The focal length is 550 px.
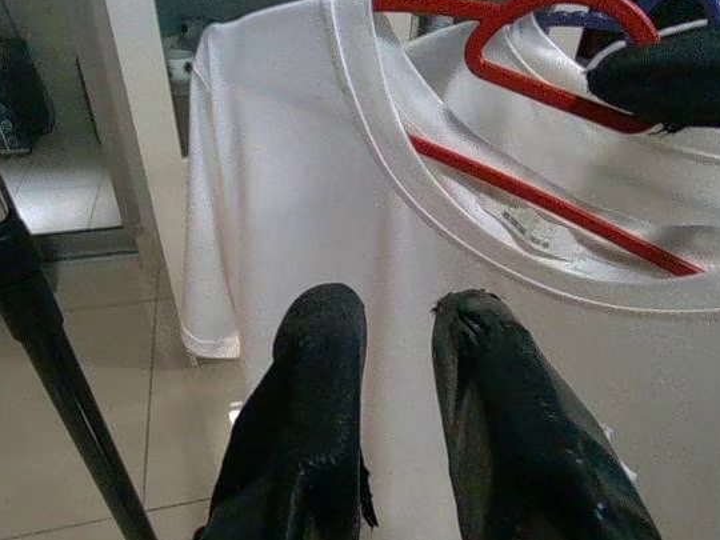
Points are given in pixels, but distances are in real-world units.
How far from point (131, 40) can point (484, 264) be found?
0.68 m

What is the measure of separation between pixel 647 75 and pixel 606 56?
0.075 ft

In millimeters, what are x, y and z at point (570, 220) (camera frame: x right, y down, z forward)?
(93, -22, 237)

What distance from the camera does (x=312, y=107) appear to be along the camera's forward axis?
0.884 ft

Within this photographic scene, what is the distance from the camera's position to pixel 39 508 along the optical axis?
0.86 m

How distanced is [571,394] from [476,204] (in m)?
0.19

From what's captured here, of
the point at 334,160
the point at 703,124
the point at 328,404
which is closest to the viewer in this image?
the point at 328,404

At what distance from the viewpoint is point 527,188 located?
242mm

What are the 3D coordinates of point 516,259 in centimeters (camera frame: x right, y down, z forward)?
(7.1, -0.5, 24.2)

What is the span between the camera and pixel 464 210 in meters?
0.25

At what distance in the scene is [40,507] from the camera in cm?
86.6

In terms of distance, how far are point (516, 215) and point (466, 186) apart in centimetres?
2.7

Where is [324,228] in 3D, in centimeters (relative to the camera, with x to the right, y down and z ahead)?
(-1.9, -2.3, 29.8)

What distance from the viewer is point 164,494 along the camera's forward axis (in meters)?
0.89

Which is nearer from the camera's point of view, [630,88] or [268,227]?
[630,88]

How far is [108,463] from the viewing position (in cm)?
42.9

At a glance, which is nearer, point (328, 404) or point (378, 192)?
point (328, 404)

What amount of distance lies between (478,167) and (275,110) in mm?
112

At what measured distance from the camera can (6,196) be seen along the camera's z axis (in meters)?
0.29

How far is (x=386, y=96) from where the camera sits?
240 mm

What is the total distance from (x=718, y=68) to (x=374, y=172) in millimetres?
143

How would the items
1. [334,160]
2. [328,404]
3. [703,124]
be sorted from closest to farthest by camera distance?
1. [328,404]
2. [703,124]
3. [334,160]
